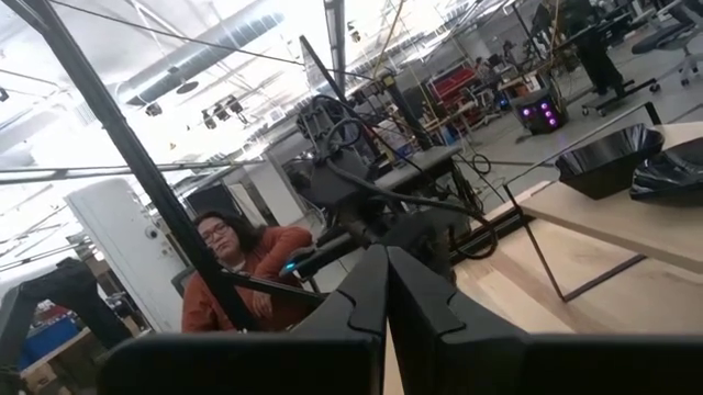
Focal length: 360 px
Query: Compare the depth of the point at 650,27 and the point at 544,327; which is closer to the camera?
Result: The point at 544,327.
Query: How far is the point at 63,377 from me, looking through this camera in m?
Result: 3.23 m.
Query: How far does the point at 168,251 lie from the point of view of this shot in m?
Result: 3.72 m.
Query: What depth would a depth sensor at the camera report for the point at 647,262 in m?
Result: 0.46 m.
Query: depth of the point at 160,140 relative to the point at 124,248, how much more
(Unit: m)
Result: 0.62 m.
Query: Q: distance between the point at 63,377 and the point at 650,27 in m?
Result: 6.64 m.
